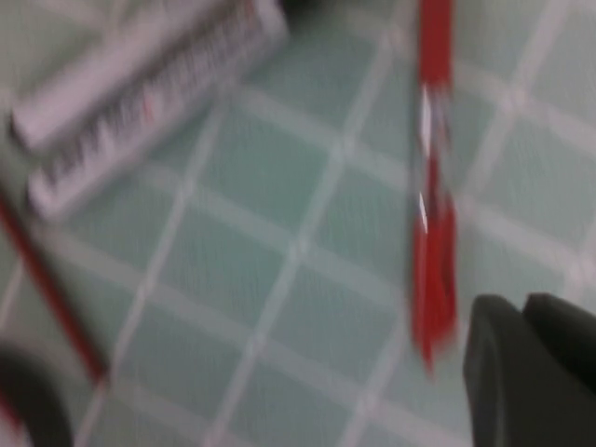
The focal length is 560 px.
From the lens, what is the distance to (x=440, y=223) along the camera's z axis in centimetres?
22.3

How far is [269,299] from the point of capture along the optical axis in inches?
9.26

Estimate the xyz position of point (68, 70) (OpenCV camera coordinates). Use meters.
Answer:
(-0.089, -0.064, 0.228)

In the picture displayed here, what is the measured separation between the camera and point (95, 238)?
23.9cm

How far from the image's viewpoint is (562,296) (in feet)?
0.74

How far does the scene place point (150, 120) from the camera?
0.739 feet

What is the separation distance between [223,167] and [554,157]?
131 mm

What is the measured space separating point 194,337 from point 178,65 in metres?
0.11

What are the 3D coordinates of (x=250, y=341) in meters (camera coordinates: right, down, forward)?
(-0.017, 0.047, 0.237)

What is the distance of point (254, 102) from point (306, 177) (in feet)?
0.12

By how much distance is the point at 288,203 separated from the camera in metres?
0.23

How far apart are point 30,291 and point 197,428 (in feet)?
0.30

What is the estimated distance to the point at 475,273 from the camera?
8.94 inches

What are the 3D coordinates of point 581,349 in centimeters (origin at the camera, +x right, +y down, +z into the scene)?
(4.7, 1.9, 9.1)

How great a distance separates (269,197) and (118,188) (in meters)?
0.06

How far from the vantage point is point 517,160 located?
0.22m

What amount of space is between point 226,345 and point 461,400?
99 millimetres

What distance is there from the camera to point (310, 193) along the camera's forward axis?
9.08 inches
